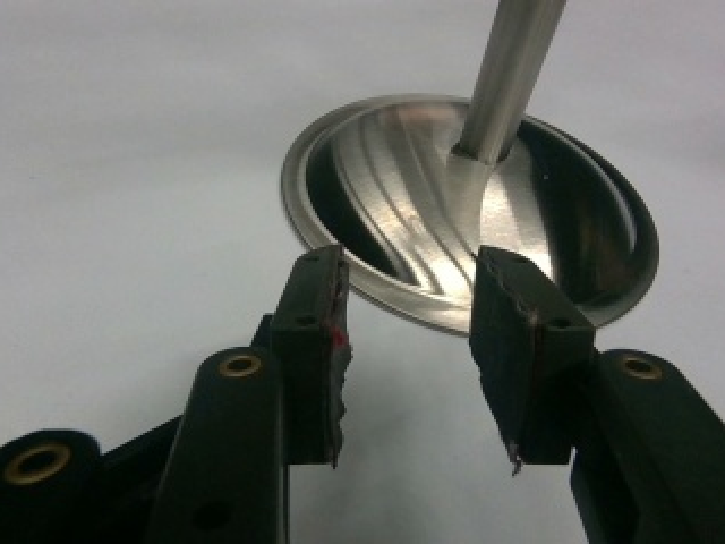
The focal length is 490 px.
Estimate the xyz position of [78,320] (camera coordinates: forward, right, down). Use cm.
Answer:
(13.7, -8.0, 1.4)

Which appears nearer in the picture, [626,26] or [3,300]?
[3,300]

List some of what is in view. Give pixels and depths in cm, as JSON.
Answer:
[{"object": "thin pole", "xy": [513, 69], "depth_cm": 15.6}]

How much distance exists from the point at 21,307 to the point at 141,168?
0.229ft

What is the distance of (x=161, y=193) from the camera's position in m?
0.178

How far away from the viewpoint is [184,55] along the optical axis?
0.830ft

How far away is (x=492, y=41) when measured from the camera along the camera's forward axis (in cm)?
15.5

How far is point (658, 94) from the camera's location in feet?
0.936

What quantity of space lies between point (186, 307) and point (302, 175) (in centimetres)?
7.0

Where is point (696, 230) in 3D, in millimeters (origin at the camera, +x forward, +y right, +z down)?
(198, 136, -17)

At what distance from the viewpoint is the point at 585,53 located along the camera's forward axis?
12.32 inches

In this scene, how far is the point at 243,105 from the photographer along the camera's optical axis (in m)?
0.226

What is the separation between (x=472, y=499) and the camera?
0.115 metres

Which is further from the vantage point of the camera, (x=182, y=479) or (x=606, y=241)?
(x=606, y=241)

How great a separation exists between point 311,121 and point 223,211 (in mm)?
71

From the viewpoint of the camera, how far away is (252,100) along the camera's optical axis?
9.01 inches

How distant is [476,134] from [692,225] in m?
0.102
